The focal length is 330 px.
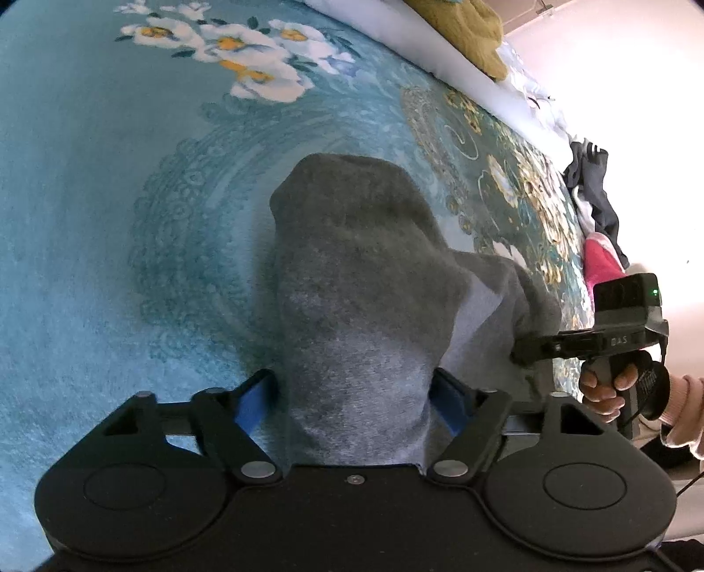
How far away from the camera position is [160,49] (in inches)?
5.93

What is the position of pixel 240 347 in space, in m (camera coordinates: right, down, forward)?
(-0.057, 0.026, 0.150)

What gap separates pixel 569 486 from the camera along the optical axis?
45 mm

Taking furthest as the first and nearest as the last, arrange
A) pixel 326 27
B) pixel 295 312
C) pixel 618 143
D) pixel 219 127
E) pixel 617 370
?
pixel 618 143, pixel 326 27, pixel 617 370, pixel 219 127, pixel 295 312

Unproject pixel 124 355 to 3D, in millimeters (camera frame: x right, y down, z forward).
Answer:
(-101, 27, 114)

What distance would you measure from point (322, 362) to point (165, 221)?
10.7 cm

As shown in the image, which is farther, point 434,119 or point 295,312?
point 434,119

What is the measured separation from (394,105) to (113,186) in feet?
0.890

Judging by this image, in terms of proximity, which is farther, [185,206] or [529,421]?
[185,206]

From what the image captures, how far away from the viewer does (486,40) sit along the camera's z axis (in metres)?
0.405

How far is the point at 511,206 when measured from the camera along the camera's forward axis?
414 millimetres

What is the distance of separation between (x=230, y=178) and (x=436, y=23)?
0.423 m

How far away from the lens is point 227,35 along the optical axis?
0.189 meters

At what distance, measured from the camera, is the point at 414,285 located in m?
0.121

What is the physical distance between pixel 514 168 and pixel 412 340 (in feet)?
1.624

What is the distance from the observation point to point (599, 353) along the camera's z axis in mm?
206

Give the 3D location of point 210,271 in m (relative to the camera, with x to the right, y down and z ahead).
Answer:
(-0.073, -0.011, 0.150)

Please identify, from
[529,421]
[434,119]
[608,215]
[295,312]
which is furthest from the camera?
[608,215]

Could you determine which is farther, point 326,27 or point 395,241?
point 326,27

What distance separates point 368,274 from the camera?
116mm

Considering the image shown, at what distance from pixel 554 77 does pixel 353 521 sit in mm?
2818

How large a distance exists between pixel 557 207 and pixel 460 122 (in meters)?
0.403

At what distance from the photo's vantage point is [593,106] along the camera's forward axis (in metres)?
1.565
